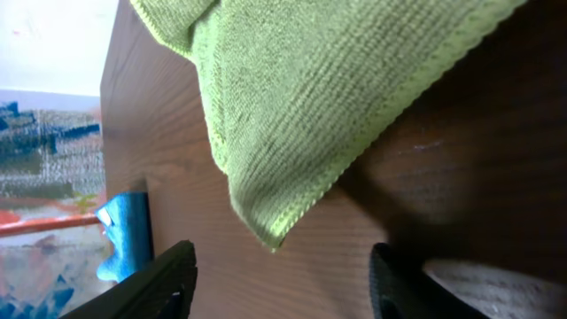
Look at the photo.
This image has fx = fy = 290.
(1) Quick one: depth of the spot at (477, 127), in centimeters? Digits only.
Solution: 7.2
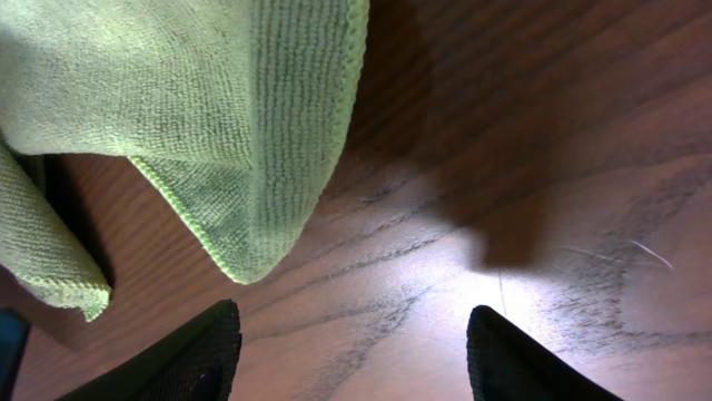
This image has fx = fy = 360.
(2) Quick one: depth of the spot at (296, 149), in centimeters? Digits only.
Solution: 8.9
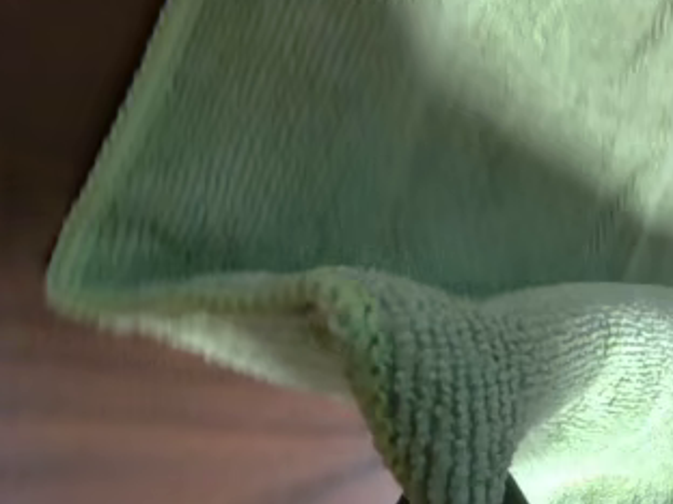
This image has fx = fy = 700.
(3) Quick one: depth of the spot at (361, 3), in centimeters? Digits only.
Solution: 14.2
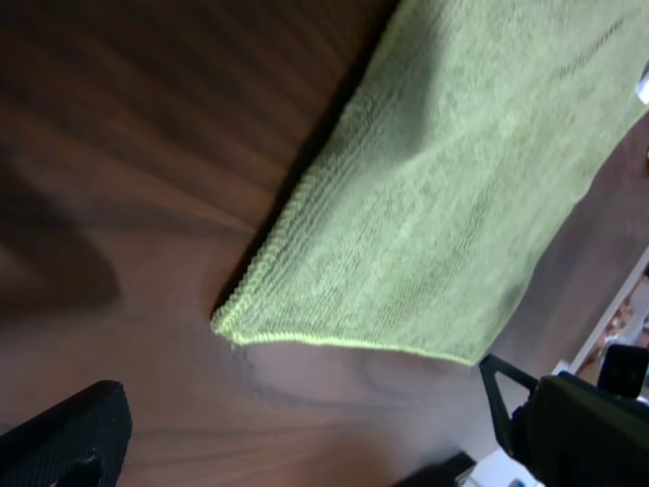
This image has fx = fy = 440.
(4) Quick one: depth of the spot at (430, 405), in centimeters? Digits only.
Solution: 35.8
